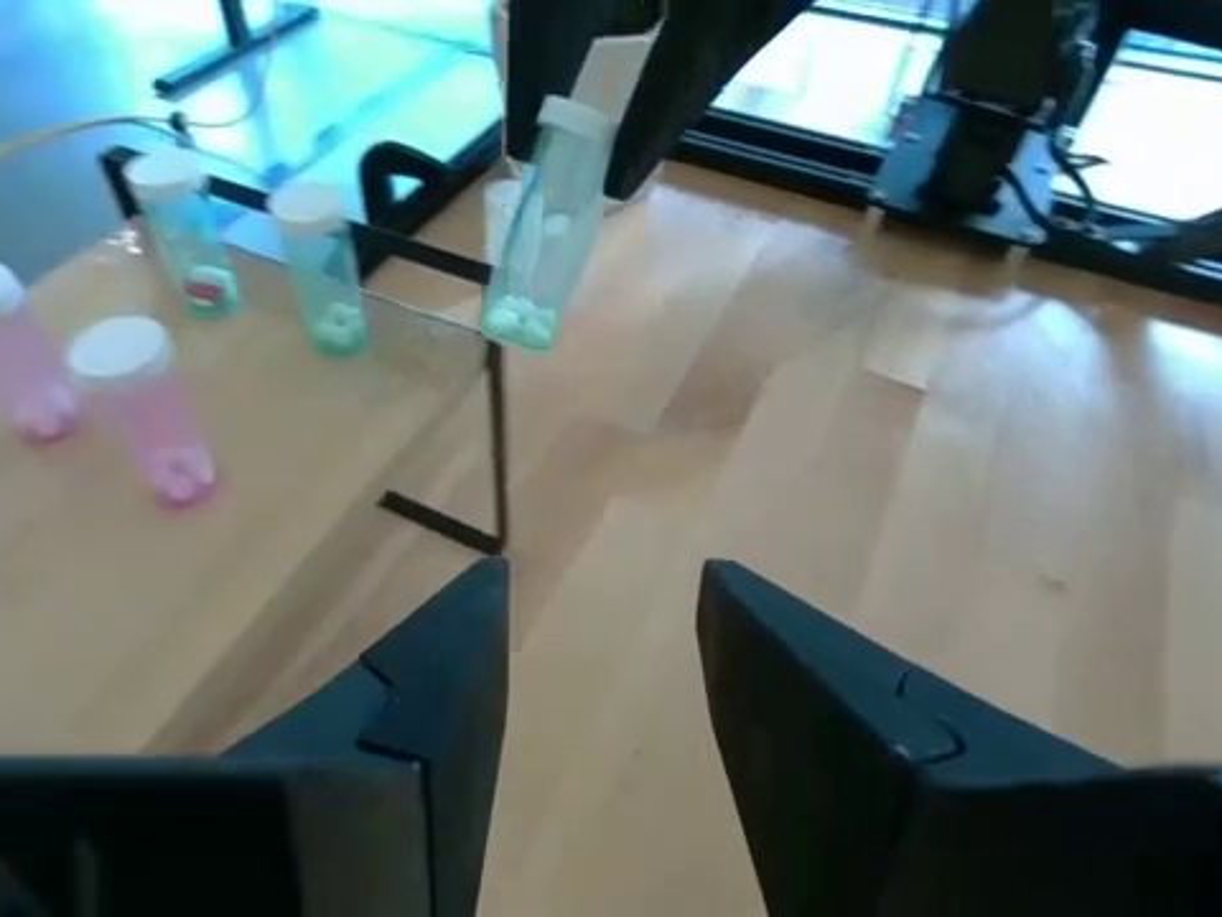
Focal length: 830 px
One statement says the pale round bottle cap at (123, 347) is right of the image centre; another says it is left. Which should be rejected, the second or the first?
Answer: the first
If the gripper is at the image centre, which way, left or right, must it move in the image to reach the pale round bottle cap at (123, 347)?
Answer: left
